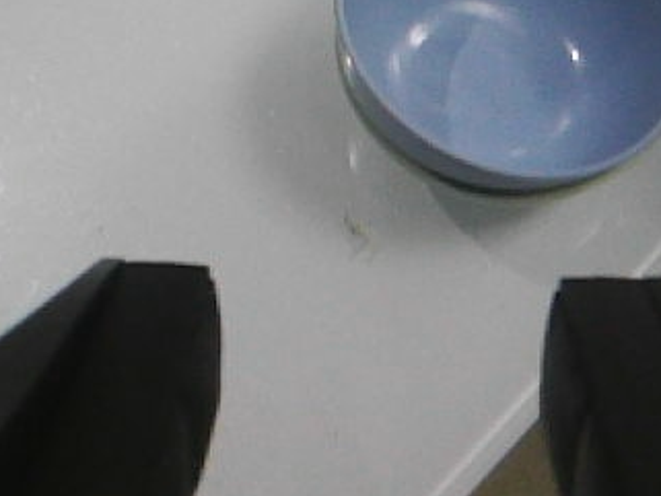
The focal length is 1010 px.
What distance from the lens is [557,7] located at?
0.413 m

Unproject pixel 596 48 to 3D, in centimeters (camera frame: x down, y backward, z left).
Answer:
(-8.2, -40.8, -11.0)

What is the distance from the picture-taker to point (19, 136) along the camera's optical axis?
439 millimetres

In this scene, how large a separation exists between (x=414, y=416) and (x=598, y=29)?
0.173 m

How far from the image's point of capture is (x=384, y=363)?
1.328 feet

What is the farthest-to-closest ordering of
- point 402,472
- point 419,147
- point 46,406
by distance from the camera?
point 402,472
point 419,147
point 46,406

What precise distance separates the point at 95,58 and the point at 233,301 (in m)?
0.127

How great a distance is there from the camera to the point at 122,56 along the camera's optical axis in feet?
1.464

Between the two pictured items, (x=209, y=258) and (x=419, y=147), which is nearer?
(x=419, y=147)

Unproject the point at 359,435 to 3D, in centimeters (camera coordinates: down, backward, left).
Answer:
(7.0, -39.8, -1.1)

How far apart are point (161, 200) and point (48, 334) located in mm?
333

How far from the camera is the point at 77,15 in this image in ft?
1.486

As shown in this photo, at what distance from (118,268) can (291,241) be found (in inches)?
12.01

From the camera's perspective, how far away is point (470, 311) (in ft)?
1.339

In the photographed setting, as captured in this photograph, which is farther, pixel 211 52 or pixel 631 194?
pixel 211 52

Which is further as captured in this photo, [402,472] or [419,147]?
[402,472]

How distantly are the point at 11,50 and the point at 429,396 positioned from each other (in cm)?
23.6

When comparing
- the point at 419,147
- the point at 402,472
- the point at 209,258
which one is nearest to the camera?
the point at 419,147

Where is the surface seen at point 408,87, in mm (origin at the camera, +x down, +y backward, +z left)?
(-64, -403, -31)

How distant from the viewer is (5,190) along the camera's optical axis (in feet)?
1.419

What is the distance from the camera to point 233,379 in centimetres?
40.7

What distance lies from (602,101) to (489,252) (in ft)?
0.252

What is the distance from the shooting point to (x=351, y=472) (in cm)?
39.5
